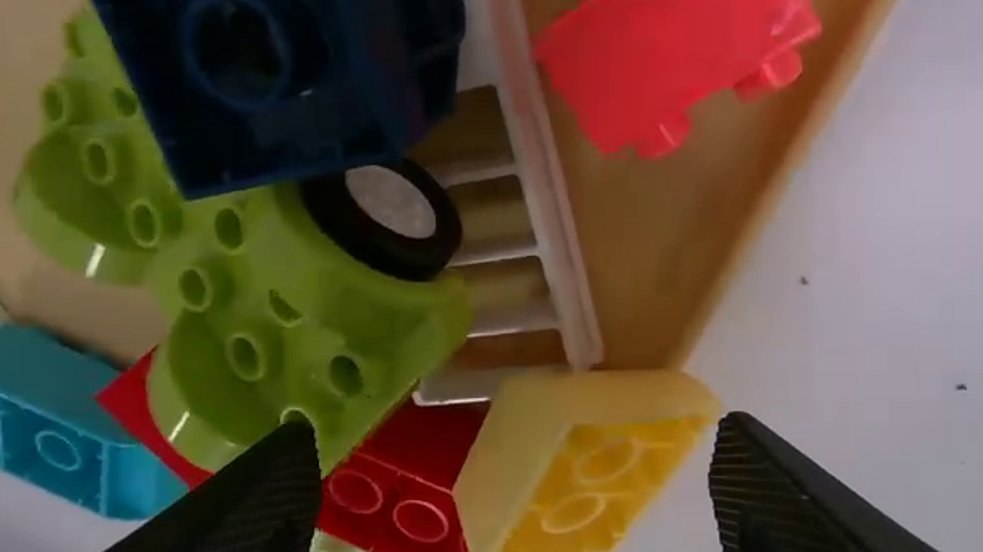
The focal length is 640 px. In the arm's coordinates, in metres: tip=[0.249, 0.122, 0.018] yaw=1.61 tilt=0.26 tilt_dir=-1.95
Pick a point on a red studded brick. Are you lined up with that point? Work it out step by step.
Red studded brick: at (421, 520)
Where the gripper would land: (533, 406)
Gap right in the image: about -0.029 m
Gap up in the image: about -0.046 m
Image right, in the arm's axes = (cos(yaw), sin(yaw)) = (cos(1.61), sin(1.61)) = (-0.039, 0.999)
Image up, in the arm's axes = (-sin(yaw), cos(yaw)) = (-0.999, -0.039)
Move = gap right * image right + gap up * image up = -0.029 * (-0.039, 0.999) + (-0.046) * (-0.999, -0.039) = (0.047, -0.027) m
Target = tip + move = (0.249, 0.122) + (0.047, -0.027) = (0.296, 0.095) m
Distance to move = sqrt(0.047^2 + (-0.027)^2) = 0.054 m
Lined up (within 0.02 m)? 0.054 >= 0.02, so no
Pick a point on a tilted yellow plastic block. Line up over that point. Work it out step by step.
Tilted yellow plastic block: at (582, 478)
Where the gripper would land: (533, 406)
Gap right in the image: about 0.008 m
Gap up in the image: about -0.013 m
Image right, in the arm's axes = (cos(yaw), sin(yaw)) = (cos(1.61), sin(1.61)) = (-0.039, 0.999)
Image up, in the arm's axes = (-sin(yaw), cos(yaw)) = (-0.999, -0.039)
Move = gap right * image right + gap up * image up = 0.008 * (-0.039, 0.999) + (-0.013) * (-0.999, -0.039) = (0.013, 0.008) m
Target = tip + move = (0.249, 0.122) + (0.013, 0.008) = (0.262, 0.130) m
Distance to move = sqrt(0.013^2 + 0.008^2) = 0.015 m
Already lined up (within 0.02 m)? 0.015 < 0.02, so yes
